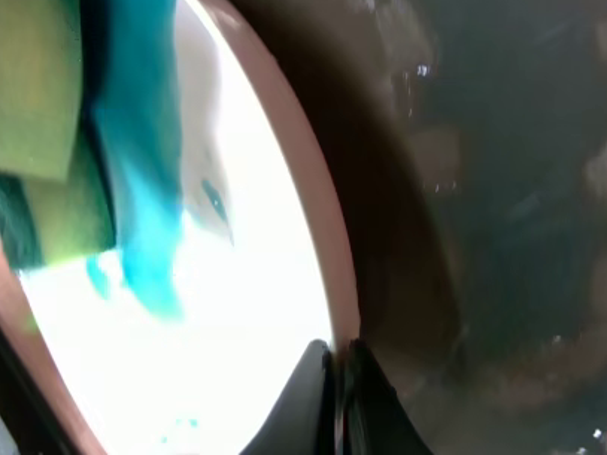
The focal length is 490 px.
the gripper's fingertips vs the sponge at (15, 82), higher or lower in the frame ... lower
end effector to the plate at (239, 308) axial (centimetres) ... 4
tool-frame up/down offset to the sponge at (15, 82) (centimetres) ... up: 4
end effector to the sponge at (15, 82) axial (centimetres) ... 6
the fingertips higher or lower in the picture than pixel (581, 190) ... lower
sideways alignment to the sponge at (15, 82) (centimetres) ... left: 9
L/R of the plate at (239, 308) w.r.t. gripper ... left
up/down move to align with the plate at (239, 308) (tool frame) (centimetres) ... down: 2
